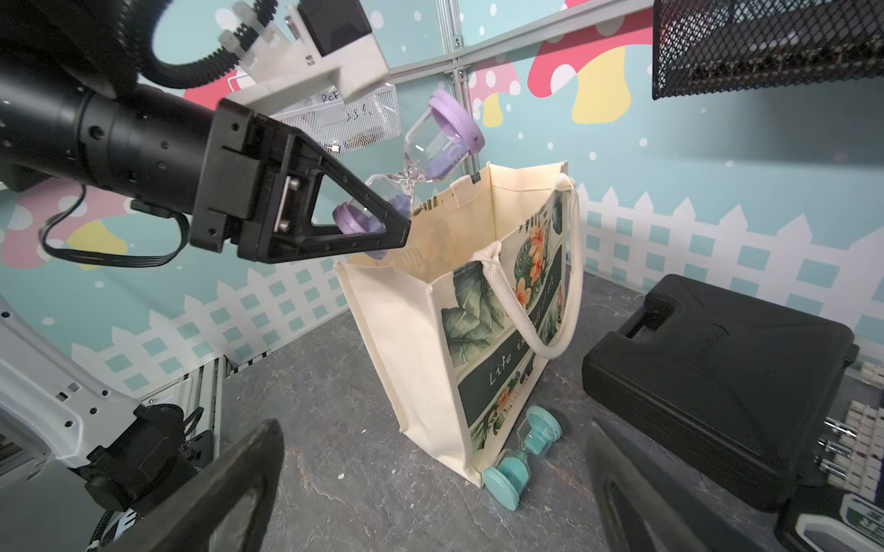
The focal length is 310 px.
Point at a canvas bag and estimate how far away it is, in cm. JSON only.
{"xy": [462, 351], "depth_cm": 29.4}
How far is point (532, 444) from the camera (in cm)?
37.0
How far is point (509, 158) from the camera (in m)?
0.76
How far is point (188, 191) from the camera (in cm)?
15.7
